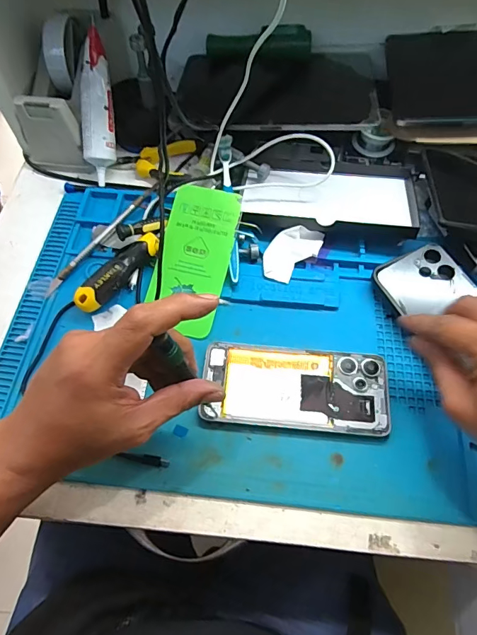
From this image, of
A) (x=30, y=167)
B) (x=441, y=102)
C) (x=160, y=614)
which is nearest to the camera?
(x=160, y=614)

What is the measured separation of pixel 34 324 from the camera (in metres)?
0.404

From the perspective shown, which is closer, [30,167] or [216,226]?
[216,226]

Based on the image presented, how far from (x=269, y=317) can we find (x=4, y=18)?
0.435 meters

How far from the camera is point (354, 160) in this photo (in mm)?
510

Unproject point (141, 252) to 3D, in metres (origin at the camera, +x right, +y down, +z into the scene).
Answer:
(-0.099, -0.067, 0.419)

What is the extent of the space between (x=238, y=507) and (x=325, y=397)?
0.119 metres

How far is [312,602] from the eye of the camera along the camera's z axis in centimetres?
45.3

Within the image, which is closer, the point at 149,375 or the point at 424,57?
the point at 149,375

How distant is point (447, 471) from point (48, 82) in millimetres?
594

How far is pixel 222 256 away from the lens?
417mm

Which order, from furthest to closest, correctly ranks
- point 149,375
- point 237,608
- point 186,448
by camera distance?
point 237,608, point 186,448, point 149,375

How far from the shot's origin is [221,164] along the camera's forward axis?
0.468 metres

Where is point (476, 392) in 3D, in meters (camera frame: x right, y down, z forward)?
(0.155, 0.049, 0.265)

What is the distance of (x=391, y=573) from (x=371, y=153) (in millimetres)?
914

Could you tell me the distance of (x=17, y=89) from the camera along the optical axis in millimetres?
463

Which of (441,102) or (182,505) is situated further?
(441,102)

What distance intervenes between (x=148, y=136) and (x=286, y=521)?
0.451m

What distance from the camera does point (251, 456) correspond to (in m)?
0.349

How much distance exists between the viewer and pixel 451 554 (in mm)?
317

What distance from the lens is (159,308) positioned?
9.44 inches

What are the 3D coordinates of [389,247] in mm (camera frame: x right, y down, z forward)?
(162, -76, 438)
